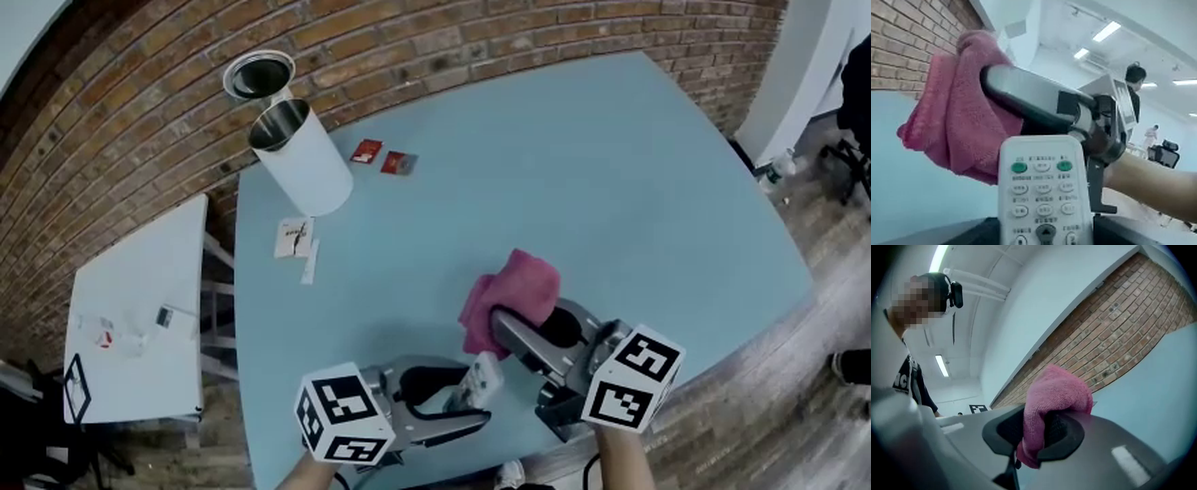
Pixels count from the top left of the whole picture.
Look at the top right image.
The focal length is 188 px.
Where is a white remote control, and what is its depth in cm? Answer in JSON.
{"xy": [1044, 243], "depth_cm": 9.5}
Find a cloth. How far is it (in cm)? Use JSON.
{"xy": [960, 108], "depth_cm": 9.9}
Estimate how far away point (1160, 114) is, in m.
5.27
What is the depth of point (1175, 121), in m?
5.29
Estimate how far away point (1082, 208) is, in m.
0.10
